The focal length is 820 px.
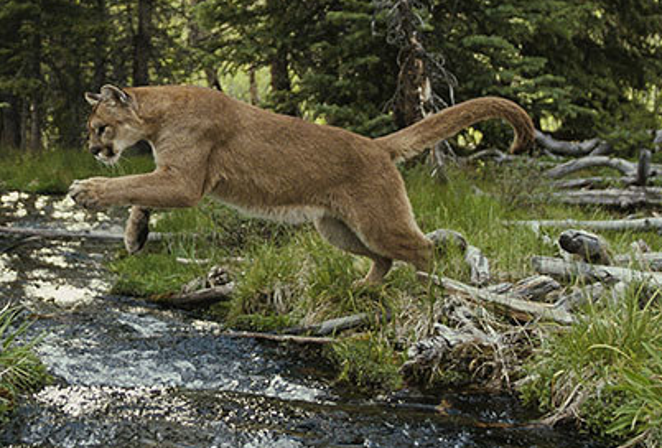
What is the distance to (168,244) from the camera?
35.5ft

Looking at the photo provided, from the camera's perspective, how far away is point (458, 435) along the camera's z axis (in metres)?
5.65

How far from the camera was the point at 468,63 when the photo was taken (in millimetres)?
13372

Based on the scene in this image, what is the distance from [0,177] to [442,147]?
33.1 feet

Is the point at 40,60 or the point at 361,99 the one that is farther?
the point at 40,60

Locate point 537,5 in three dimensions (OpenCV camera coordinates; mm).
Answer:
(3020, -3281, 12633)

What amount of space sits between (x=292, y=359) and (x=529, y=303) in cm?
195

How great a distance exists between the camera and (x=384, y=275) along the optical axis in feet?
25.7

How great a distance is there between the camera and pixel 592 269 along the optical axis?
24.3ft

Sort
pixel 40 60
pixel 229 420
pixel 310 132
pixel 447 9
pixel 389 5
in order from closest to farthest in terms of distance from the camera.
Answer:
pixel 229 420, pixel 310 132, pixel 389 5, pixel 447 9, pixel 40 60

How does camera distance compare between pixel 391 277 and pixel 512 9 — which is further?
pixel 512 9

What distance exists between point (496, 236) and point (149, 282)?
3.82 m

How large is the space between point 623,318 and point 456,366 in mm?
1366

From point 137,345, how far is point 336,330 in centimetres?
177

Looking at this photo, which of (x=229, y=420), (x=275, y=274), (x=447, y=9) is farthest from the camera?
(x=447, y=9)

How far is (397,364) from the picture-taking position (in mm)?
6803

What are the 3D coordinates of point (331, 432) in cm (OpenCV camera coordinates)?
(-3, 130, 554)

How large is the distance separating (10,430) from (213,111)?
314 cm

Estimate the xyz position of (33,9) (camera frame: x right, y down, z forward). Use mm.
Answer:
(-7443, -5363, 19276)

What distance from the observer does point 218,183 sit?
6.97 metres

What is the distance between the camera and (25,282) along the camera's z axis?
9.43 meters

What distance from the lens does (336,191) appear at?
7192 millimetres

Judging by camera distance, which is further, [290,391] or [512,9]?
[512,9]
